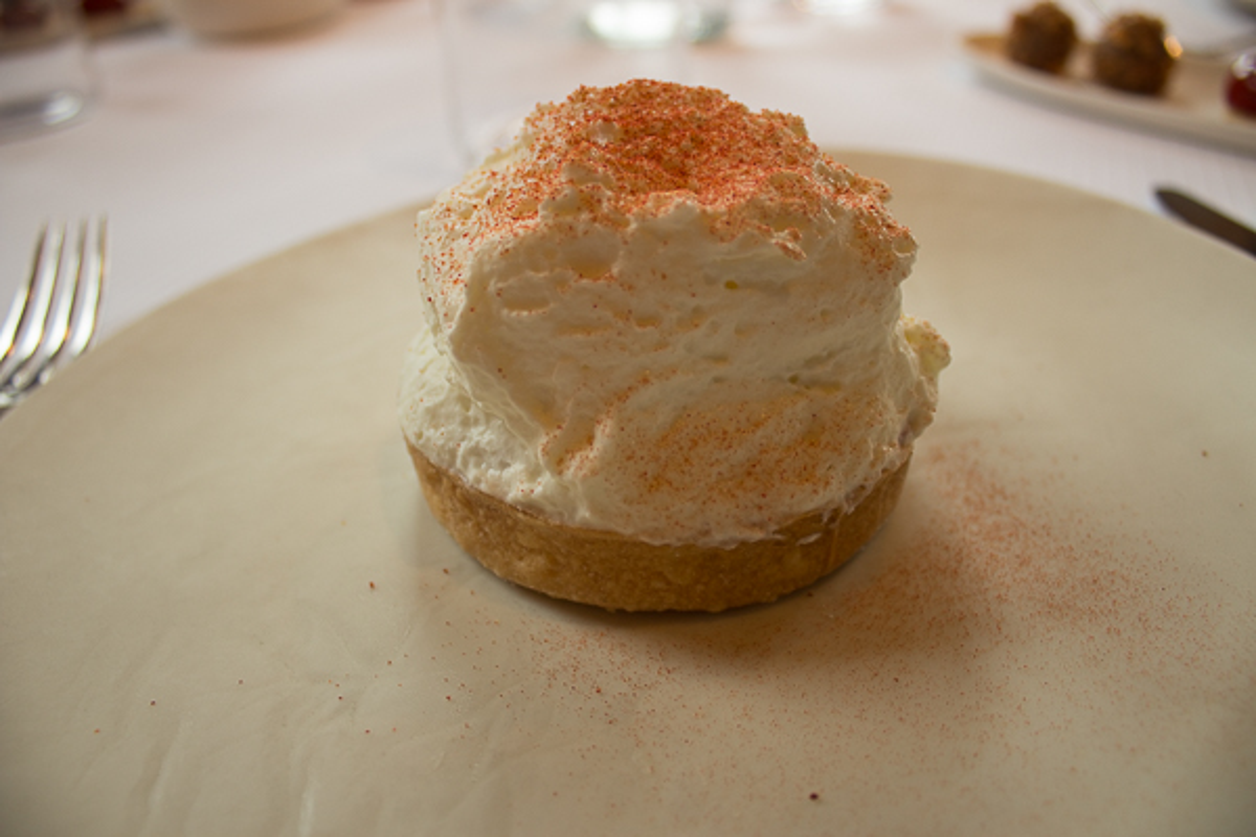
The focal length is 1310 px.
Let's figure out how wide the small round pastry at 664,354 is. Measure in millimeters. Tell me briefly.
82 millimeters or so.
Now find how far the dessert plate at 1129,109 is from the fork tine at 86,291. Measure in millimeters. Tell me briefly.
Just about 274 millimeters.
Please tell me the depth of the small round pastry at 664,354 as seen from the camera. Measure in millimeters. Answer in a sentence.
The depth is 199 millimeters.
Please estimate how far the golden pastry crust at 647,563 lies from the small round pastry at 664,354. Measure in millimeters. Tell me briefly.
Looks like 34 millimeters.
